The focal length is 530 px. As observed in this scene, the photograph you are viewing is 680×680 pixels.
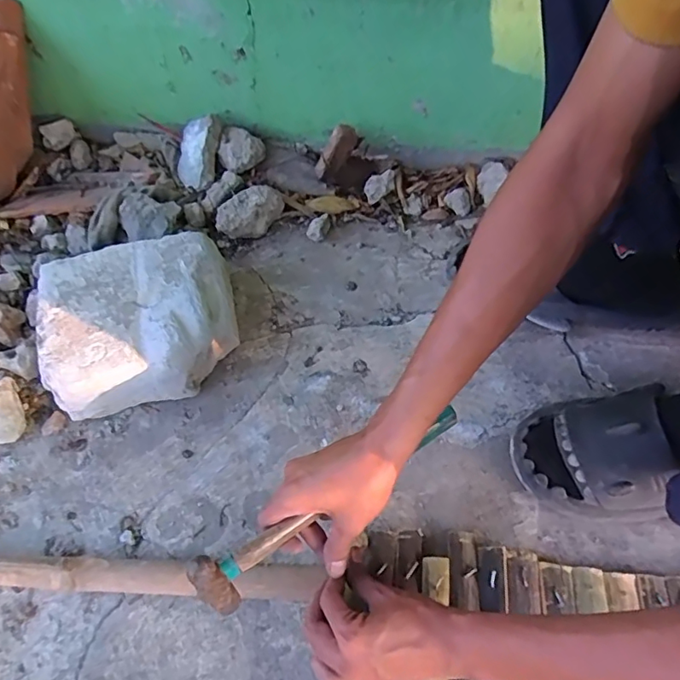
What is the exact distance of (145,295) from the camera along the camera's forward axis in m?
0.66

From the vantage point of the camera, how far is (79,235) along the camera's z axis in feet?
2.68

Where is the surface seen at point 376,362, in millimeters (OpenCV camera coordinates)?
(47, 29, 681)

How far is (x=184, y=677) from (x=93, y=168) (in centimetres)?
79.4

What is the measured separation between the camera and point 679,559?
0.52 metres

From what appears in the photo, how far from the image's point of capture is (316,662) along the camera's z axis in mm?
456

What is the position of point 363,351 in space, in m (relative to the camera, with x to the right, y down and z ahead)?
(0.031, 0.015, 0.694)

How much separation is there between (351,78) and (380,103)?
0.06 m

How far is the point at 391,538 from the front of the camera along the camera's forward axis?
53.8 centimetres

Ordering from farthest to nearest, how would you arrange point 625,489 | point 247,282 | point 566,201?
point 247,282
point 625,489
point 566,201

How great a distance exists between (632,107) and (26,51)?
88.3 cm

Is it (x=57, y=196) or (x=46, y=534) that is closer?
(x=46, y=534)

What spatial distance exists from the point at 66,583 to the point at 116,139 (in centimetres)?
72.3

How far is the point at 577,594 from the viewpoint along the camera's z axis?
1.595 ft

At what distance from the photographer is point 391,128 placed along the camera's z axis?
838mm

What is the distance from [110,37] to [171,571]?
0.75 m

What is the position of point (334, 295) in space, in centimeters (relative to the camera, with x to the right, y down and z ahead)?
(-0.7, -6.1, 75.2)

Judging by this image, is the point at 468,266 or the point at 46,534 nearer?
the point at 468,266

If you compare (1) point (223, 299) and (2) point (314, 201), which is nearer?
(1) point (223, 299)

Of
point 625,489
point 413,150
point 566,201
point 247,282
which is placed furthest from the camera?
point 413,150

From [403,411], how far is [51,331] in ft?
1.50

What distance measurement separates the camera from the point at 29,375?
2.342ft

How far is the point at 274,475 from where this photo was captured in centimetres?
61.1
